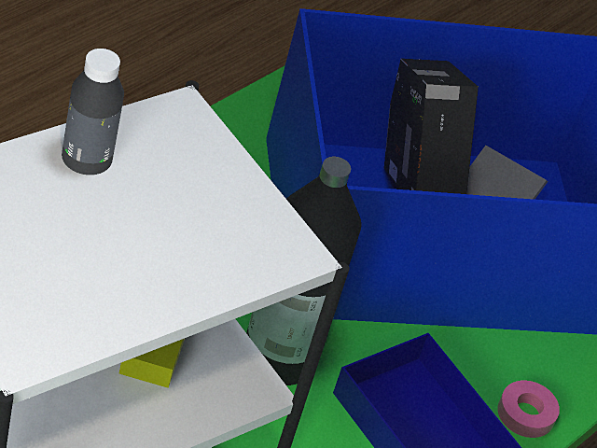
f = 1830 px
Prompt: Determine the physical width of the roll of tape.
Response: Approx. 0.07 metres

Prompt: Check whether the width of the bottle at (93,115) is under 0.061 metres.
Response: Yes

Prompt: What distance separates the bottle at (93,115) from the camera?
Response: Approx. 1.61 metres

Prompt: The bottle at (93,115) from the roll of tape at (523,419), distance?
Response: Approx. 0.72 metres

